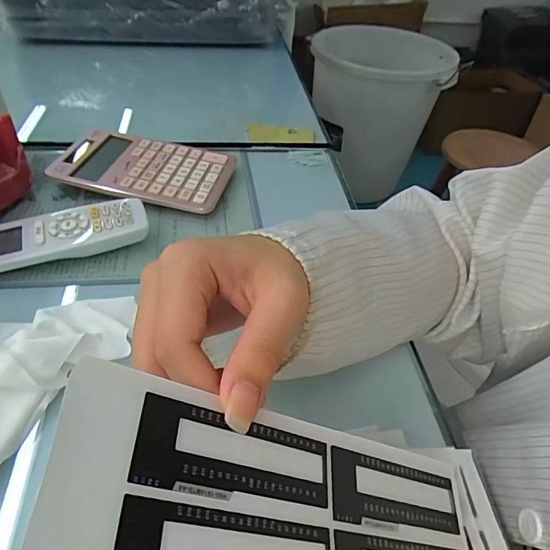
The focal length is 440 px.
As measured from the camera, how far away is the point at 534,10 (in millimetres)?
2066

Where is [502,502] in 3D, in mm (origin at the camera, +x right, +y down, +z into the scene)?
(137, 138, 278)

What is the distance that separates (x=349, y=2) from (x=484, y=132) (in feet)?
4.213

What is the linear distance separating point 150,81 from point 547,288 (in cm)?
78.2

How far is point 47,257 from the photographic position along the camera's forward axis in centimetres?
34.3

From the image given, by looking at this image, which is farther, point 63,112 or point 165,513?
point 63,112

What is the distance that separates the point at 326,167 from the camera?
513 millimetres

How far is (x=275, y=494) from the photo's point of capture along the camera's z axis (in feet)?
0.555

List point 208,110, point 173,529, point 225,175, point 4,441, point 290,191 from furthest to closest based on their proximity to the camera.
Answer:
1. point 208,110
2. point 290,191
3. point 225,175
4. point 4,441
5. point 173,529

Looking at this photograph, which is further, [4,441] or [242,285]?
[4,441]

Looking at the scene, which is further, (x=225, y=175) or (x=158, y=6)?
(x=158, y=6)

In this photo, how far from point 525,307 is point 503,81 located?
206.2cm

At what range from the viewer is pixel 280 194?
510 mm

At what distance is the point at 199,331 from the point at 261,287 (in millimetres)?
35

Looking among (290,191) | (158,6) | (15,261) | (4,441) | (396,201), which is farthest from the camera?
(158,6)

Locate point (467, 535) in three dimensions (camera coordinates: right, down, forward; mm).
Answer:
(98, 134, 234)

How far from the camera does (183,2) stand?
2.481 ft

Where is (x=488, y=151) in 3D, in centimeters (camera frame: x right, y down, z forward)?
(60.0, -34.9, 127.7)

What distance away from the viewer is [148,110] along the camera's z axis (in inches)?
35.49

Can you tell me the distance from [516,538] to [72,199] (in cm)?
44.6

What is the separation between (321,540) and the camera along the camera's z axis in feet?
0.566

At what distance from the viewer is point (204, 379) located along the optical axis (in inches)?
6.74

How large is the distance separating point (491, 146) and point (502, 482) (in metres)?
1.213
